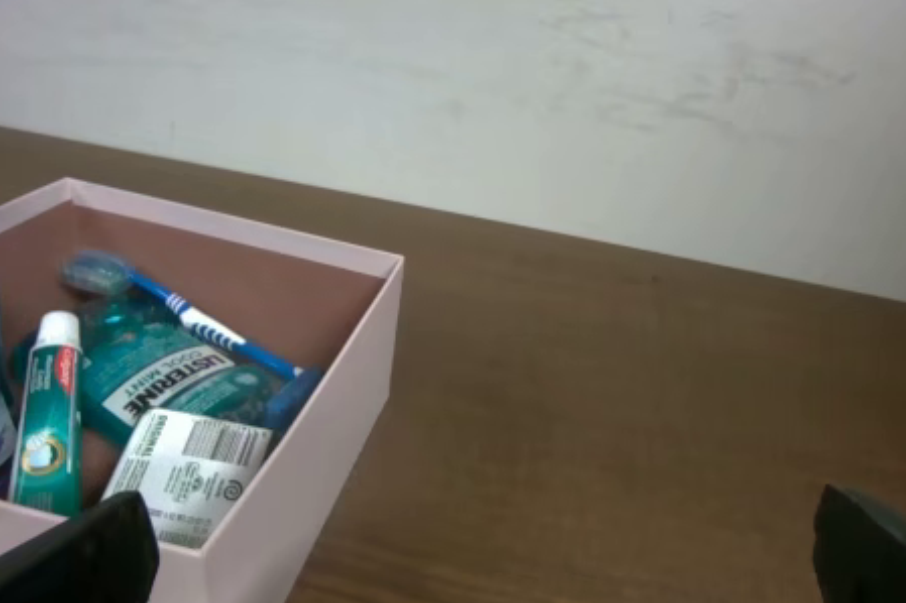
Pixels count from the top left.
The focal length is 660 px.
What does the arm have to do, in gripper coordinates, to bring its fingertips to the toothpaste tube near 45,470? Go 172 millimetres left, 106 millimetres down and 136 millimetres forward.
